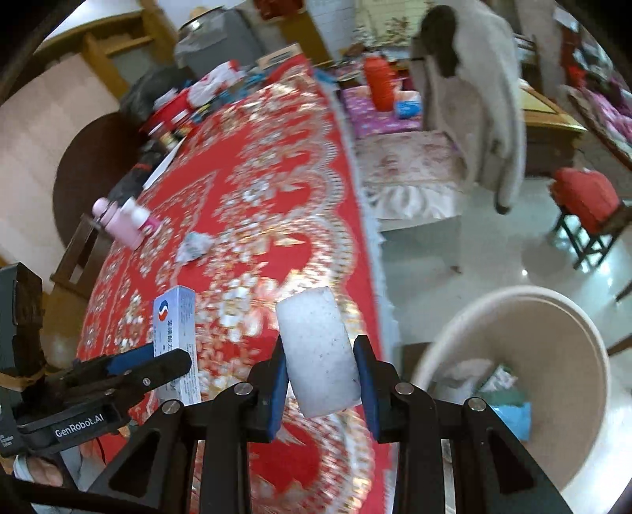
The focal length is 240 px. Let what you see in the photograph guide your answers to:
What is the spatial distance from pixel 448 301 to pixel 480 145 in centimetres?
62.4

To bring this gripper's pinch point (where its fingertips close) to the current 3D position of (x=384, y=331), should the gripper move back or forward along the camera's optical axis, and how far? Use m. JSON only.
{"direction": "forward", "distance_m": 0.101}

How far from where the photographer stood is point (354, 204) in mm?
299

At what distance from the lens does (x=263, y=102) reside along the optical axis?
58.2 cm

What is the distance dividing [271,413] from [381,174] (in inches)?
29.77

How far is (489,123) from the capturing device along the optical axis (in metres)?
0.348

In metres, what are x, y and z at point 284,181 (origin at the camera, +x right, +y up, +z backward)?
(-0.051, 0.153, -0.352)

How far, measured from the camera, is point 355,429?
0.530ft

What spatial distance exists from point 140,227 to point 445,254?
111.0cm

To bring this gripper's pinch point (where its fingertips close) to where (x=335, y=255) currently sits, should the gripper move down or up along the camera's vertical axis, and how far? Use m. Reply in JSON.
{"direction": "up", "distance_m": 0.063}

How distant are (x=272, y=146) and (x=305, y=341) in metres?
0.463

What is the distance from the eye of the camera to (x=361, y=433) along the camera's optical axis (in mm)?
161

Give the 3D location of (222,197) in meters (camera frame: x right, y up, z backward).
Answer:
(-0.173, 0.153, -0.405)

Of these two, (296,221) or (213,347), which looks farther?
(296,221)

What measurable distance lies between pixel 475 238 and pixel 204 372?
1.168 m

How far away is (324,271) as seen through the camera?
240mm

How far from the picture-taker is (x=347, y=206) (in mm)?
287

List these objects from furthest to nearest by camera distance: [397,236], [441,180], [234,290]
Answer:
1. [397,236]
2. [441,180]
3. [234,290]

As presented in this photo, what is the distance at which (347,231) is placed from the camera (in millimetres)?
262

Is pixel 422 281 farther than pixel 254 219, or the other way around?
pixel 422 281

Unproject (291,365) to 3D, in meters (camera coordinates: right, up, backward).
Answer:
(-0.012, -0.038, -0.105)

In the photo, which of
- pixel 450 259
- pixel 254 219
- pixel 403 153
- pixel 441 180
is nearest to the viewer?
pixel 254 219

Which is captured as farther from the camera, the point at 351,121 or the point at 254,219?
the point at 351,121

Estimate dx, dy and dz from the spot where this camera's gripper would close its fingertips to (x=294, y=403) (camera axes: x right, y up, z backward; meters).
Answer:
(-0.020, -0.066, -0.058)

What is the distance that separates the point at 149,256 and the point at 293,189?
0.345m

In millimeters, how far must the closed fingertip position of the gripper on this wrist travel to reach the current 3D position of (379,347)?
100

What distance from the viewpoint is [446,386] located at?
32.3 cm
